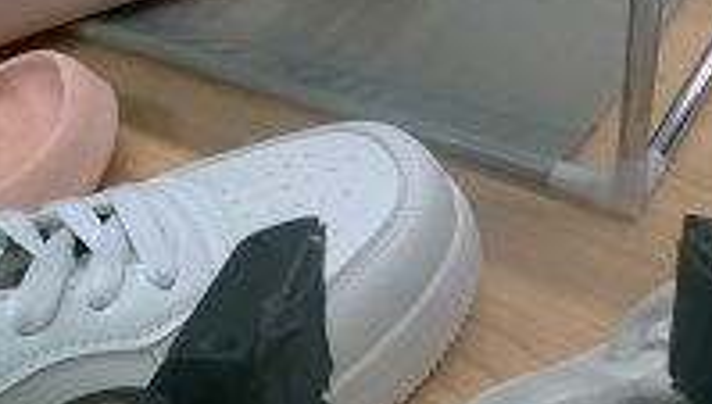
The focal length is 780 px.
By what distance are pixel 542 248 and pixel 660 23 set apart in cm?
8.7

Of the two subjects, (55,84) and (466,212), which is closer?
(466,212)

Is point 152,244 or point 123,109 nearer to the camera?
point 152,244

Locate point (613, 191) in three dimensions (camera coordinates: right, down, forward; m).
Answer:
(0.092, -0.004, 0.270)

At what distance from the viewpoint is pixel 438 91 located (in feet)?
1.117

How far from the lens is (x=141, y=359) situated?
0.185m

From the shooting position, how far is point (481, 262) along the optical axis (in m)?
0.270

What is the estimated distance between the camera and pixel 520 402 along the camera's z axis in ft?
0.370

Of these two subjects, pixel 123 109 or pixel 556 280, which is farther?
pixel 123 109

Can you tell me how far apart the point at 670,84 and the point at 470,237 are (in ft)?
0.456

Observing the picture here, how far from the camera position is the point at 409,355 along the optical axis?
0.224 metres

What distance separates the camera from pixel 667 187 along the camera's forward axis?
0.911 feet

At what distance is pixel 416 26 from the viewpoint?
380 millimetres

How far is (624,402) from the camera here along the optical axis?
4.26 inches

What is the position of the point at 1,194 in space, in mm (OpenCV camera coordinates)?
(-127, -2, 295)

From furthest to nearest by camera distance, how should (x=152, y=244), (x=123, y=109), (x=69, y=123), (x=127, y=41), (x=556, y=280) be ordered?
1. (x=127, y=41)
2. (x=123, y=109)
3. (x=69, y=123)
4. (x=556, y=280)
5. (x=152, y=244)

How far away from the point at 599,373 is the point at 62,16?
0.382 m

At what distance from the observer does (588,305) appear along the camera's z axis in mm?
249

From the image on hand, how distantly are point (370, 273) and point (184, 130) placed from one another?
17.6 centimetres

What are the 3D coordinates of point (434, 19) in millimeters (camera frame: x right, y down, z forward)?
(39, -89, 380)

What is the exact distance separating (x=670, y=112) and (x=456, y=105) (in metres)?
0.088

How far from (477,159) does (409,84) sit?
0.062 m

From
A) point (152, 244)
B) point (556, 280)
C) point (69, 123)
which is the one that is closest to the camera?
point (152, 244)
